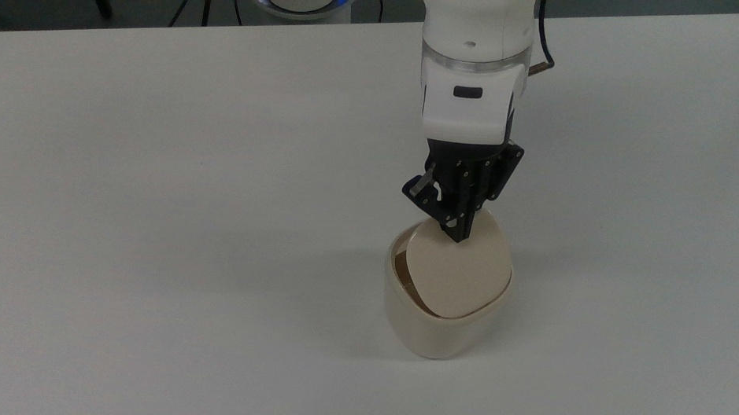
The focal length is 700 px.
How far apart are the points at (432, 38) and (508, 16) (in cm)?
6.1
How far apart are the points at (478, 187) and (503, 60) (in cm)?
15.8
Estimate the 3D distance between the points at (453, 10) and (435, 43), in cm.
3.5
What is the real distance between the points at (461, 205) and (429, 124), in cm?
16.2
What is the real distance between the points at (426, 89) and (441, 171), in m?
0.106
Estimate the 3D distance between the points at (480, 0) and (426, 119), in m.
0.090
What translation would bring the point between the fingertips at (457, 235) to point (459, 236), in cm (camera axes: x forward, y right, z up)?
-1.7, -0.1, -0.2
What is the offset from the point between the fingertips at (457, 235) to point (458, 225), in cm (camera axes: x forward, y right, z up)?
-2.7, -0.3, 0.8
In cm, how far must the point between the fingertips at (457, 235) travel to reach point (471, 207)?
4.6
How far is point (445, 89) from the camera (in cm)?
53.2
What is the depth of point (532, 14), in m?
0.530
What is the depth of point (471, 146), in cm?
59.7
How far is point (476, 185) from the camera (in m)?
0.669
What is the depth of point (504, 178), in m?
0.688
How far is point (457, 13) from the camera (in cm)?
50.9
